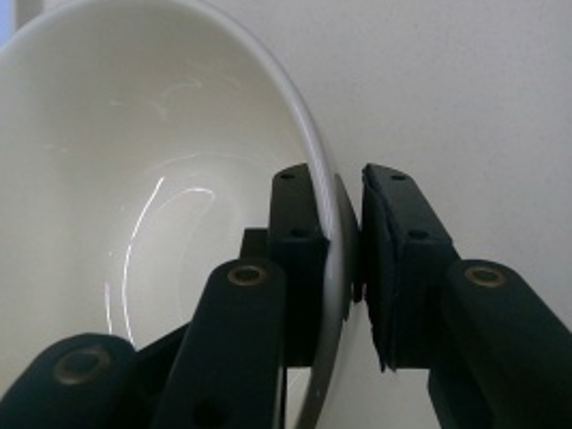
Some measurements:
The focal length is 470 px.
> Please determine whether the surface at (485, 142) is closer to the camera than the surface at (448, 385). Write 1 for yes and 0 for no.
0
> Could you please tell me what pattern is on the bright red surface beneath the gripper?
The surface is actually a plain whitish colour rather than bright red.
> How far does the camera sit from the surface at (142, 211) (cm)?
I'd say 15cm.
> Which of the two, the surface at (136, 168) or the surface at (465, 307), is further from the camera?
The more distant is the surface at (136, 168).
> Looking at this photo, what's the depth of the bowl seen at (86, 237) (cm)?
About 15cm.
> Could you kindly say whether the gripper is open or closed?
The gripper is partly open, with its fingers on either side of the white rim.
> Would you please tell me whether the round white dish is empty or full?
The part of the dish in view looks empty.
